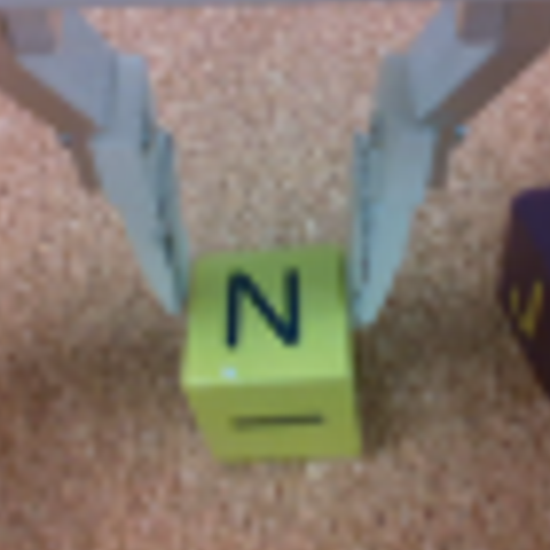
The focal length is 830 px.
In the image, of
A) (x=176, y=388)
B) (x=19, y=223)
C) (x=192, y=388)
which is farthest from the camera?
(x=19, y=223)

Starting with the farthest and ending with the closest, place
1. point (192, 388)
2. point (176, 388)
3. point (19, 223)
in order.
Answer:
point (19, 223), point (176, 388), point (192, 388)

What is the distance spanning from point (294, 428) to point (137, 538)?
0.145 ft

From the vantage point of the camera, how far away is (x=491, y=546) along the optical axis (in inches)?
6.94

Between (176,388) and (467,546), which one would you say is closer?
(467,546)

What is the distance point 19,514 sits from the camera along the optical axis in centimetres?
19.4

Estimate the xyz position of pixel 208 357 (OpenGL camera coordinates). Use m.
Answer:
(-0.013, -0.016, -0.164)

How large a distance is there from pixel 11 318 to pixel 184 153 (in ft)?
0.236

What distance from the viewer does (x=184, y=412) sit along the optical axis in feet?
0.668

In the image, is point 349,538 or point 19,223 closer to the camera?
point 349,538

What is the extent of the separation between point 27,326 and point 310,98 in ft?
0.370

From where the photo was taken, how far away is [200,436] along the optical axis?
200 millimetres

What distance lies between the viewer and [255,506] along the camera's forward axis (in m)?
0.187

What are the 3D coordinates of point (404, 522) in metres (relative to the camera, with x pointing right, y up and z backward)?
(0.028, -0.054, -0.181)

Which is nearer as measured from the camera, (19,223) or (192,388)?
(192,388)

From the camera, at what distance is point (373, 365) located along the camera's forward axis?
0.673ft

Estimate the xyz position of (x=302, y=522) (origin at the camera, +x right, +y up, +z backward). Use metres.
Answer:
(0.006, -0.055, -0.184)

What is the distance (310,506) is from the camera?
0.610 ft

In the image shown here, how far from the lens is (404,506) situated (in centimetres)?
18.3

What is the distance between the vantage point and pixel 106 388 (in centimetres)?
21.1

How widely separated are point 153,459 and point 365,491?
51 mm

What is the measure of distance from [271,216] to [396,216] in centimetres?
8.3

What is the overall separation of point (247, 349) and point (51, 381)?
0.074 meters
